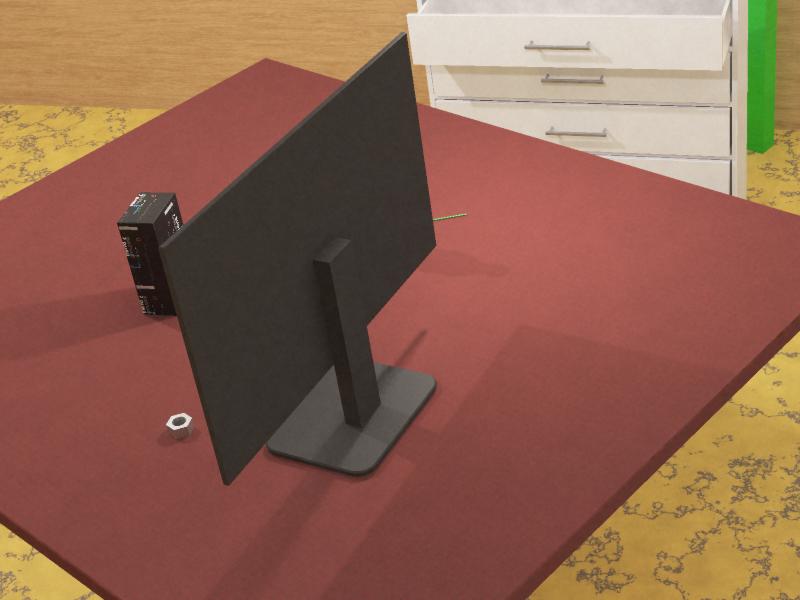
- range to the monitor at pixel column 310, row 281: 1.74 metres
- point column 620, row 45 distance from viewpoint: 3.27 metres
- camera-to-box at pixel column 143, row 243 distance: 2.11 metres
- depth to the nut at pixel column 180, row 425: 1.94 metres
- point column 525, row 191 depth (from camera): 2.35 metres
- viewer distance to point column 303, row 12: 4.49 metres
